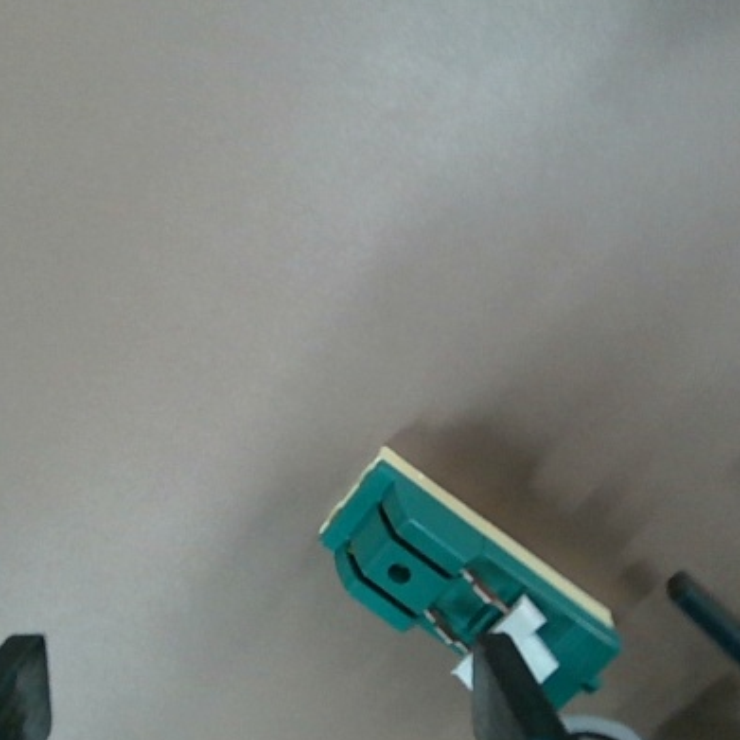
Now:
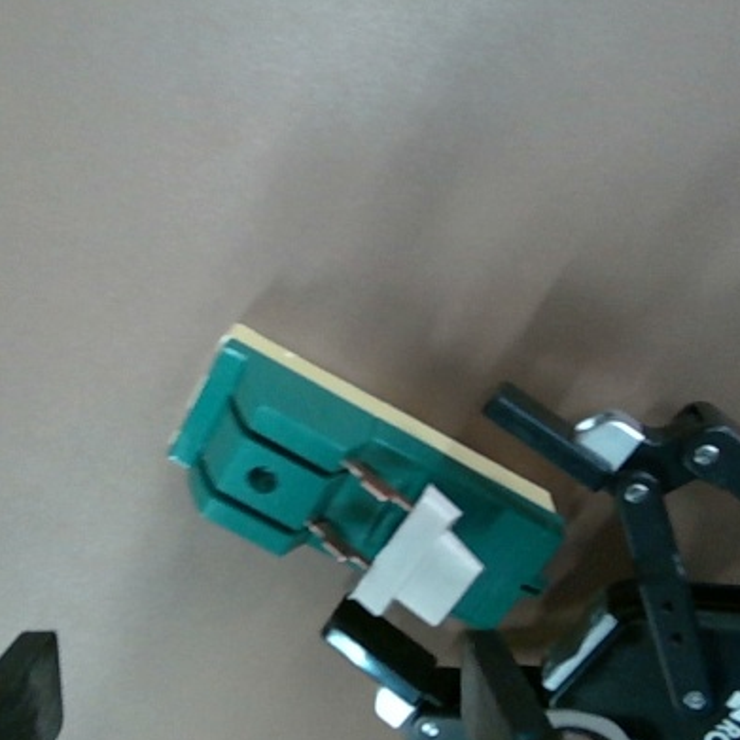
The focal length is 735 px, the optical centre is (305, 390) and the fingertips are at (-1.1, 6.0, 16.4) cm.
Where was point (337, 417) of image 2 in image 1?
[460, 534]
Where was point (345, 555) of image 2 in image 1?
[451, 639]
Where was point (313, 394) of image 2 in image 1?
[444, 514]
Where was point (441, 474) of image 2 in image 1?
[531, 587]
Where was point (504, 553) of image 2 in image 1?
[572, 656]
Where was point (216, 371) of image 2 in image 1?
[367, 483]
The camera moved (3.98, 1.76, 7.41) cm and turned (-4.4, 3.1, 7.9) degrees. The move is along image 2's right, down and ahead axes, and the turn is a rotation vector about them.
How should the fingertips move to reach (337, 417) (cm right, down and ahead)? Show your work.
Same point in image 1: (460, 534)
Lens distortion: small
Corrected for the turn = (460, 534) rotated by (4.4, -3.1, -7.9) degrees = (432, 456)
Shift in x = 432 - 337 = 95 px
Pixels from centre = 432 - 305 = 127 px
Depth = (focal length * move right - pixels from centre * move ahead) / shift = (735 * 3.98 - 127 * 7.41) / 95 = (2925.3 - 941.07) / 95 = 1984.23 / 95 = 20.9 cm
Right of the camera = (x - centre x) * depth / focal length = (337 - 305) * 20.9 / 735 = 0.9 cm
Down from the camera = (y - centre y) * depth / focal length = (417 - 390) * 20.9 / 735 = 0.8 cm
Offset = (right, down, depth) - fingertips = (0.9, 0.8, 20.9) - (-1.1, 6.0, 16.4) = (2.0, -5.2, 4.5) cm
Would the fingertips close on that exact spot? no
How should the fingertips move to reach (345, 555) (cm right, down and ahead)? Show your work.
Same point in image 1: (451, 639)
Lens distortion: small
Corrected for the turn = (451, 639) rotated by (4.4, -3.1, -7.9) degrees = (435, 557)
Shift in x = 435 - 345 = 90 px
Pixels from centre = 435 - 305 = 130 px
Depth = (focal length * move right - pixels from centre * move ahead) / shift = (735 * 3.98 - 130 * 7.41) / 90 = (2925.3 - 963.3) / 90 = 1962 / 90 = 21.8 cm
Right of the camera = (x - centre x) * depth / focal length = (345 - 305) * 21.8 / 735 = 1.2 cm
Down from the camera = (y - centre y) * depth / focal length = (555 - 390) * 21.8 / 735 = 4.9 cm
Offset = (right, down, depth) - fingertips = (1.2, 4.9, 21.8) - (-1.1, 6.0, 16.4) = (2.3, -1.1, 5.4) cm
Would the fingertips close on that exact spot? no
